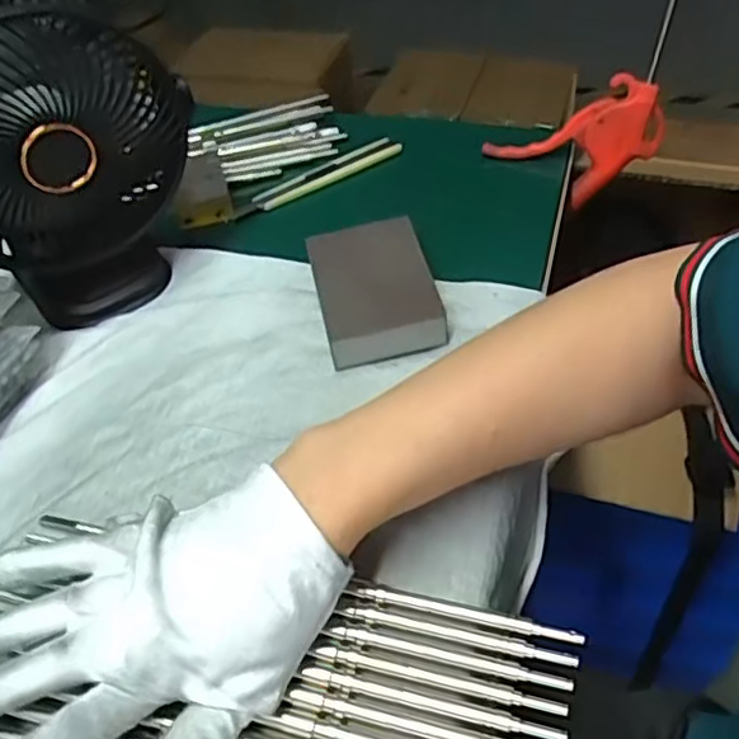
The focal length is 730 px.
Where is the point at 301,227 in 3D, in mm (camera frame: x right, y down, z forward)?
(-53, -111, 570)

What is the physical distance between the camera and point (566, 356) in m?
0.31

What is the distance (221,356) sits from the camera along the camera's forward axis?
43.7 centimetres

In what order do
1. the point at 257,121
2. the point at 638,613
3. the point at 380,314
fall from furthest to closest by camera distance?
the point at 638,613
the point at 257,121
the point at 380,314

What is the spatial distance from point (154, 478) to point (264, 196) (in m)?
0.26

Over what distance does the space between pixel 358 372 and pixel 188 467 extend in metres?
0.11

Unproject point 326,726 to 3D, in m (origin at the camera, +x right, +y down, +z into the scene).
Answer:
(-0.017, 0.140, 0.285)

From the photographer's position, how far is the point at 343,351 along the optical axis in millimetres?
412

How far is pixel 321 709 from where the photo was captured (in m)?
0.29

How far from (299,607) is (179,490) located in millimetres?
121

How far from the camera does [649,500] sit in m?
0.58

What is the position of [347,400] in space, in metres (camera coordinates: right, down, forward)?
(-0.013, 0.018, 0.416)

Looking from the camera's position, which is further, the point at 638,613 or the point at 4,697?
the point at 638,613

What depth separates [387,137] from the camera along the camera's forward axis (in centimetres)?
58.8

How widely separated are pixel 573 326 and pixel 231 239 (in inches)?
12.69

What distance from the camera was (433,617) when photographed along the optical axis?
1.023 feet

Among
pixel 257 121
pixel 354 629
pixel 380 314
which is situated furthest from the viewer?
pixel 257 121

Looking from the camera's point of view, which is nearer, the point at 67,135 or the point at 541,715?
the point at 541,715

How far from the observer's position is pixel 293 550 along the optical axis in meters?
0.29

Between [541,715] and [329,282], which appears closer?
[541,715]

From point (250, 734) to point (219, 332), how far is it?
0.780ft

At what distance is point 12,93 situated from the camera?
1.342ft

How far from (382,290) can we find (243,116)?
0.29m
